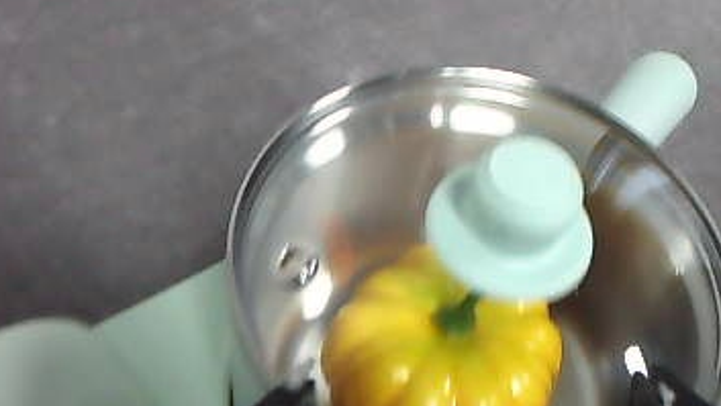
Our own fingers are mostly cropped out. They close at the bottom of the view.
The left/right displacement of the pumpkin at column 440, row 366 relative to the tool tip is 13 millimetres left.
Right now, the lid at column 485, row 280 is 133 millimetres from the gripper tips.
The axial distance from the jaws to the pumpkin at column 440, row 366 is 154 millimetres.
